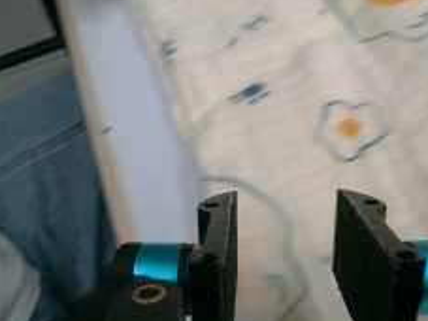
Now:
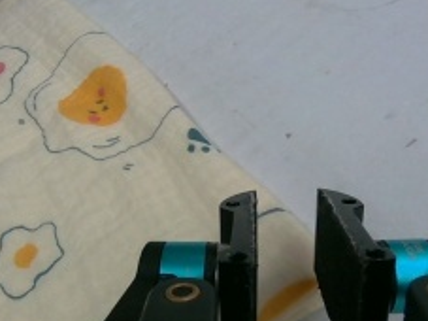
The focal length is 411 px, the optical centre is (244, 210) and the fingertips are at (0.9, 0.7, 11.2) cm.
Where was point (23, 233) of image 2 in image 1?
[345, 108]
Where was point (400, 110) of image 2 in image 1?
out of view
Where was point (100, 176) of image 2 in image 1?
[417, 57]
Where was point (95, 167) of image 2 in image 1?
[409, 49]
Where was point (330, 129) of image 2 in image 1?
out of view
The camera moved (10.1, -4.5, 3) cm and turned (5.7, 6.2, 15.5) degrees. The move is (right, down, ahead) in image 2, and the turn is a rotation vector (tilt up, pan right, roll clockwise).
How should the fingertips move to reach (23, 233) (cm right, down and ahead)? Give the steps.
Match in image 1: (345, 108)
Lens distortion: small
Corrected for the turn = (345, 108) rotated by (-5.7, -6.2, -15.5) degrees = (274, 135)
Parallax in x = 274 - 23 = 251 px
Pixels from centre = 274 - 244 = 30 px
Depth = (focal length * move right - pixels from centre * move ahead) / parallax = (411 * 10.1 - 30 * 3) / 251 = (4151.1 - 90) / 251 = 4061.1 / 251 = 16.2 cm
Right of the camera = (x - centre x) * depth / focal length = (23 - 244) * 16.2 / 411 = -8.7 cm
Down from the camera = (y - centre y) * depth / focal length = (233 - 210) * 16.2 / 411 = 0.9 cm
Offset = (right, down, depth) - fingertips = (-8.7, 0.9, 16.2) - (0.9, 0.7, 11.2) = (-9.6, 0.2, 5.0) cm
Between the fingers? no
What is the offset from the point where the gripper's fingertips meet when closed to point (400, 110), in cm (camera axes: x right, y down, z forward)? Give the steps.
Match in image 1: out of view, so can't triangulate
Depth ~ 15.1 cm
Right of the camera = (x - centre x) * depth / focal length = (400 - 244) * 15.1 / 411 = 5.7 cm
Down from the camera = (y - centre y) * depth / focal length = (110 - 210) * 15.1 / 411 = -3.7 cm
Offset = (right, down, depth) - fingertips = (5.7, -3.7, 15.1) - (0.9, 0.7, 11.2) = (4.8, -4.4, 3.9) cm
Between the fingers? no
